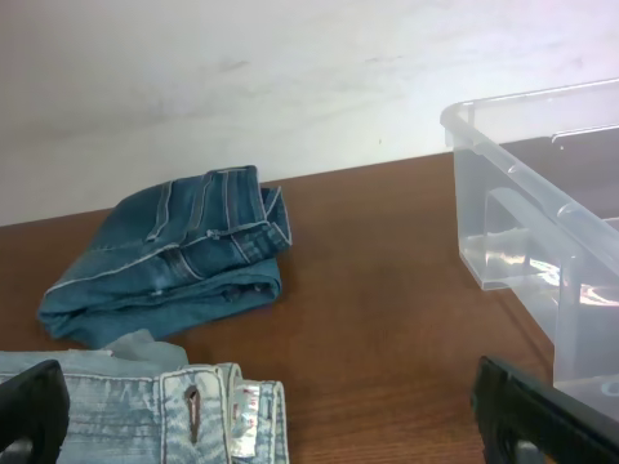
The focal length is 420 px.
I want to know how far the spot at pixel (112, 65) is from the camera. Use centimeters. I'd estimate 53 cm.
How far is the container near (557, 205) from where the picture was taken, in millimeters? 213 mm, roughly.
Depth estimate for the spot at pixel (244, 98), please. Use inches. Maybe 22 in.
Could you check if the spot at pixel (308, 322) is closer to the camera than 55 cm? Yes.
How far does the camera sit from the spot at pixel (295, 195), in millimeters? Close to 579 mm.
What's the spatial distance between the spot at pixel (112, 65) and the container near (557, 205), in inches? Roughly 21 in.
